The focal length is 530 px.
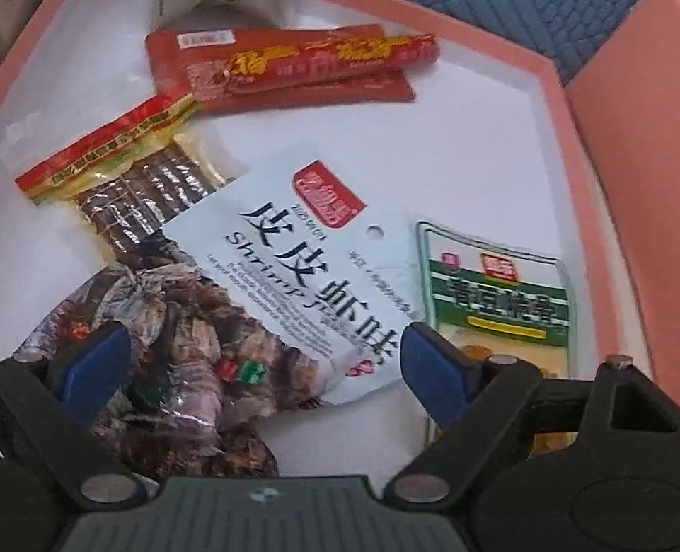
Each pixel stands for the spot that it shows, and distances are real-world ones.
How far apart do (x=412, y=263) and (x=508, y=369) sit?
16.6cm

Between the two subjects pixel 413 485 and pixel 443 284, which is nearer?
pixel 413 485

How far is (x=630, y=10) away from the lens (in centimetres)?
29.6

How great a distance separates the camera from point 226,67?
24.9 cm

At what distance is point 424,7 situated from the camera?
1.035 feet

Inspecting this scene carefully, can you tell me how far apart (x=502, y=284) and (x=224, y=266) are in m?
0.146

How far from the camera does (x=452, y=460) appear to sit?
72 millimetres

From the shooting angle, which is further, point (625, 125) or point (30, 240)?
point (625, 125)

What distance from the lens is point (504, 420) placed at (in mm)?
82

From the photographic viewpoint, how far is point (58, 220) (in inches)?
8.35

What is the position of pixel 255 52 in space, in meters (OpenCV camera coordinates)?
(-0.041, -0.111, 0.246)

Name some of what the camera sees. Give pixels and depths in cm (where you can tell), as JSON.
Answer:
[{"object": "green pea pack", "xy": [502, 301], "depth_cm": 27.1}, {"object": "dark patterned pack", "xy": [183, 365]}, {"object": "striped stick pack", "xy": [127, 174], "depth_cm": 22.5}, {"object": "white shrimp snack bag", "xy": [296, 259], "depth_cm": 24.0}, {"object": "shallow pink tray", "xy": [0, 102], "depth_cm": 20.0}]

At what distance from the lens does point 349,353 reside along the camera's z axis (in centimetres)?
23.0

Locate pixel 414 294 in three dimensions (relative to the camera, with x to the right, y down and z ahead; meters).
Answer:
(0.036, 0.009, 0.257)

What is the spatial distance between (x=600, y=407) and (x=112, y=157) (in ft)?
0.726

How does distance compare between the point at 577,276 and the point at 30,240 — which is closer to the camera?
the point at 30,240

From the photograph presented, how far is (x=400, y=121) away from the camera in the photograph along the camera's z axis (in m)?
0.299

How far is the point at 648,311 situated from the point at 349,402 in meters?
0.197
